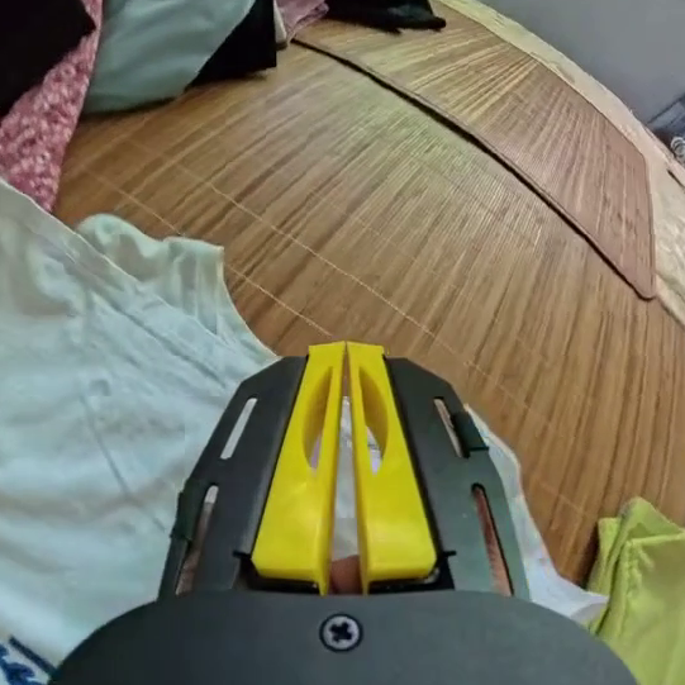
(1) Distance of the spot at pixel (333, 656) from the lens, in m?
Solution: Roughly 0.039 m
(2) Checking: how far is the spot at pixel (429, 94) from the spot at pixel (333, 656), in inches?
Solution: Roughly 23.4 in
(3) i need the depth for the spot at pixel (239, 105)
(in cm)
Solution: Roughly 35.5 cm
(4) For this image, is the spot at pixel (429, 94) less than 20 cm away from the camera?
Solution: No
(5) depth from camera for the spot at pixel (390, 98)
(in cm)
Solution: Roughly 41.9 cm
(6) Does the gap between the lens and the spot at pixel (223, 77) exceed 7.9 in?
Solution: Yes
